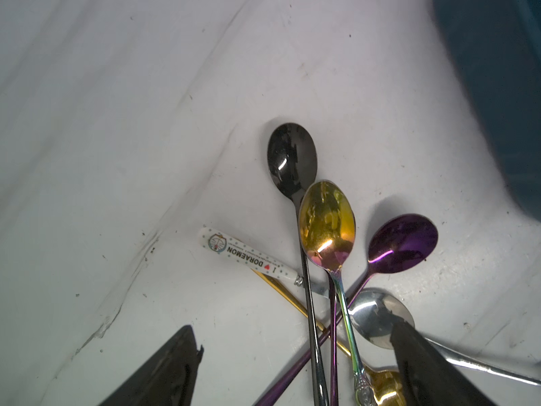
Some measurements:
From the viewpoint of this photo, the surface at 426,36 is 17.3 cm away.
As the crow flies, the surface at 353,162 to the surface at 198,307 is 16.6 cm.
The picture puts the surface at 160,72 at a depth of 19.2 cm.
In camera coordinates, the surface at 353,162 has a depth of 17.8 cm.
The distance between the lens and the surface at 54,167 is 19.9 cm.
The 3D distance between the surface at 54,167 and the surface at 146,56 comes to 11.3 cm.
